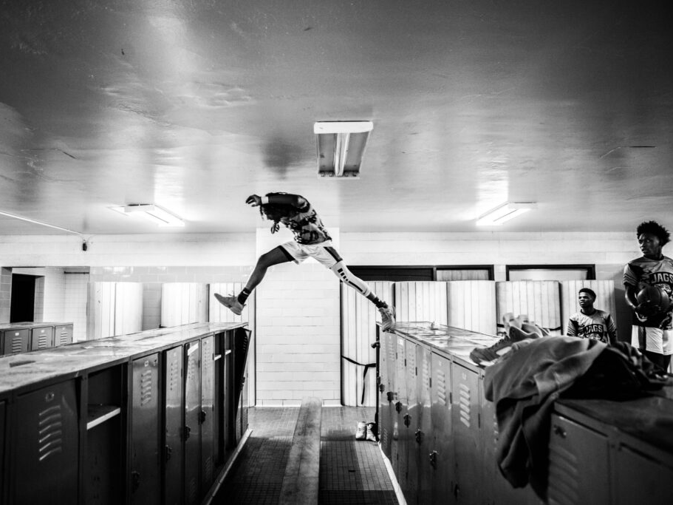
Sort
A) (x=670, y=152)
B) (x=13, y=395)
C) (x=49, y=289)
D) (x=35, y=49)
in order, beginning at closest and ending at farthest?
(x=13, y=395) → (x=35, y=49) → (x=670, y=152) → (x=49, y=289)

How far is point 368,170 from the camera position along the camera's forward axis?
4080 mm

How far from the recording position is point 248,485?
4317 millimetres

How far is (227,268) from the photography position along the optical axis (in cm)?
789

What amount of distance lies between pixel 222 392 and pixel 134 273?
4.35 meters

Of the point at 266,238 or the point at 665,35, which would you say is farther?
the point at 266,238

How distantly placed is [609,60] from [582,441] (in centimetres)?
188

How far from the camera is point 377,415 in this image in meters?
5.80

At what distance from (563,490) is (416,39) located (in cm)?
186

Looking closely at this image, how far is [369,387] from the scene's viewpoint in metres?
7.26

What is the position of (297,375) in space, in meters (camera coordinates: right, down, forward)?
(-0.67, 2.09, 7.24)

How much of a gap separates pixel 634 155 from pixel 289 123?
2.95 meters

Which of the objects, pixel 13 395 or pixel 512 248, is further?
pixel 512 248

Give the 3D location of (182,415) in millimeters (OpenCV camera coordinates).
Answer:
(-1174, 1245, 3230)

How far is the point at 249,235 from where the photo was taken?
7975mm

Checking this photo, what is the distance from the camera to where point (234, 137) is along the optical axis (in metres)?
3.17

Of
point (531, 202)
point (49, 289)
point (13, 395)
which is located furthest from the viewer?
point (49, 289)

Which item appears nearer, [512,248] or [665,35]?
[665,35]

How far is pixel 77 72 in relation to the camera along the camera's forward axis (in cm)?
218

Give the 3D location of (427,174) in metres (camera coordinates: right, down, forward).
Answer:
(0.89, -0.76, 4.25)

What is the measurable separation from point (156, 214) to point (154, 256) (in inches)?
94.5

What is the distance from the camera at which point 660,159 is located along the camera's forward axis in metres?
3.80

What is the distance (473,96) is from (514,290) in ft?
17.9
